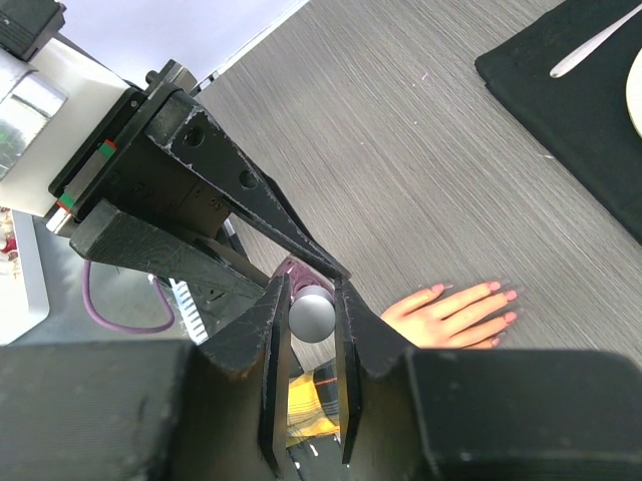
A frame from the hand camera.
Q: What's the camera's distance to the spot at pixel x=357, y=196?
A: The scene depth at the spot at pixel x=357, y=196 is 0.504 m.
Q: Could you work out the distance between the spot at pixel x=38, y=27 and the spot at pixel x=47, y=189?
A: The distance separating the spot at pixel x=38, y=27 and the spot at pixel x=47, y=189 is roughly 0.065 m.
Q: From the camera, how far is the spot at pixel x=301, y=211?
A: The distance between the camera and the spot at pixel x=301, y=211 comes out to 0.529 m.
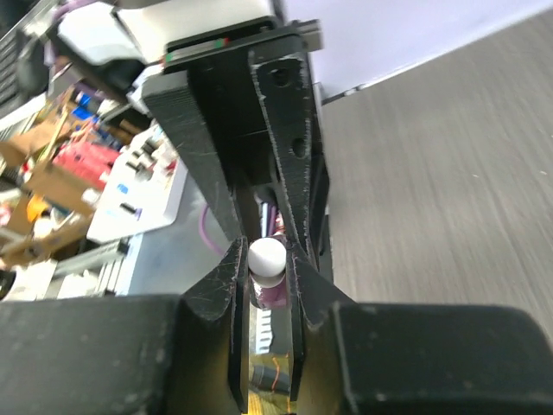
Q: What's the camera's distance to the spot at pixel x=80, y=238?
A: The scene depth at the spot at pixel x=80, y=238 is 0.968 m.
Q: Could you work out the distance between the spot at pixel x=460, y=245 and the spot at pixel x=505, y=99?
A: The distance separating the spot at pixel x=460, y=245 and the spot at pixel x=505, y=99 is roughly 0.237 m.
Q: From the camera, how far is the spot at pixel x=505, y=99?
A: The distance between the camera and the spot at pixel x=505, y=99 comes out to 0.487 m.
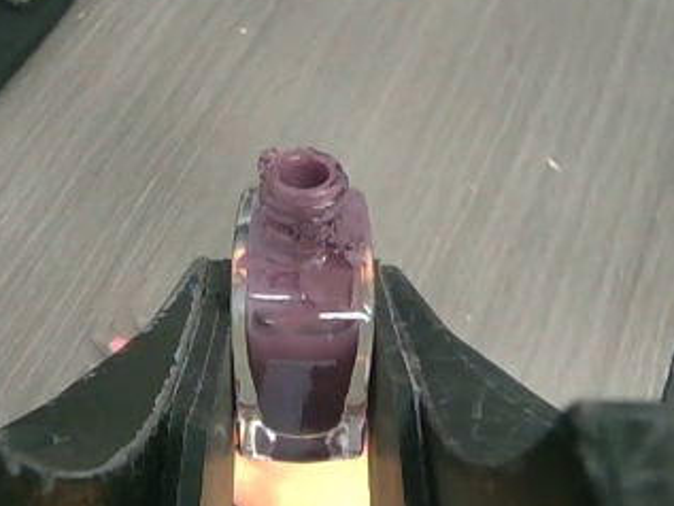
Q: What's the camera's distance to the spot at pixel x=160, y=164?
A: The scene depth at the spot at pixel x=160, y=164 is 0.428 m.
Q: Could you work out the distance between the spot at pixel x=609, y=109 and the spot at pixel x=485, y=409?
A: The distance separating the spot at pixel x=609, y=109 and the spot at pixel x=485, y=409 is roughly 0.457 m.
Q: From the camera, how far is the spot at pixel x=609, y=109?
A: The distance between the camera and the spot at pixel x=609, y=109 comes out to 0.503 m.
